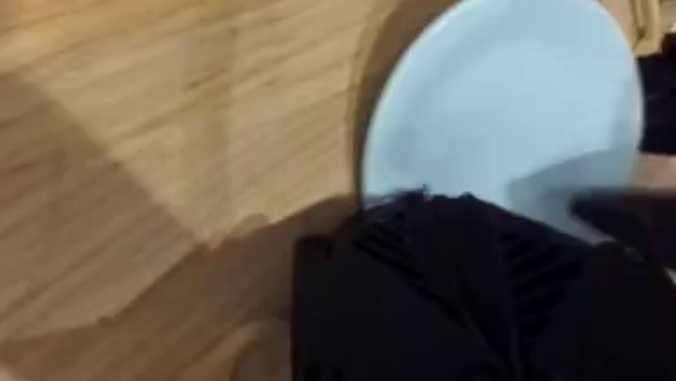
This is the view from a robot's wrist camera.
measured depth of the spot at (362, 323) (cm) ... 14.2
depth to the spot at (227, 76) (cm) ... 15.7
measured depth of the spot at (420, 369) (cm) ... 13.2
